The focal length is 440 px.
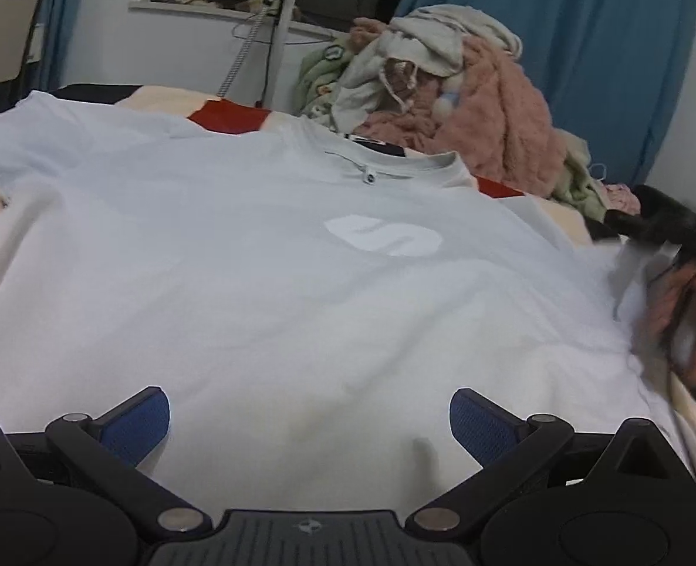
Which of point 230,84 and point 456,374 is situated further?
point 230,84

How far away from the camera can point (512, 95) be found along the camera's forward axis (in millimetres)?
1076

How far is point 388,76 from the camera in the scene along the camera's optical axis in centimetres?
110.4

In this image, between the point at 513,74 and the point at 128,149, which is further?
the point at 513,74

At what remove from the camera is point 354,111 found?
1.182 m

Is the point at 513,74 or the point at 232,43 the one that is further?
the point at 232,43

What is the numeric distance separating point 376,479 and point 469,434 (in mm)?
47

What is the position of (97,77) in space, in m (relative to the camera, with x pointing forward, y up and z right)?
(1.435, 0.861, -1.016)

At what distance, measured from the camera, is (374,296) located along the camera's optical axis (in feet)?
0.868

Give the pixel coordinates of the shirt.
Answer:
(248, 278)

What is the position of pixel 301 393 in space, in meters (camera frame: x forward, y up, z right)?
(0.182, -0.047, -0.020)

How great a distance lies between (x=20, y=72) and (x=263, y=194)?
1.283 meters

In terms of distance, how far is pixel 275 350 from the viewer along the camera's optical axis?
199 millimetres

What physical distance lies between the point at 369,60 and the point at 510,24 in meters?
0.759

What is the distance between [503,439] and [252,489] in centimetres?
8.5

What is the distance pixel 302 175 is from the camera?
1.413ft

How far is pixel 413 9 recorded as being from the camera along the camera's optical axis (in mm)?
1368

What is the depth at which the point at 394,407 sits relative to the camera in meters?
0.188
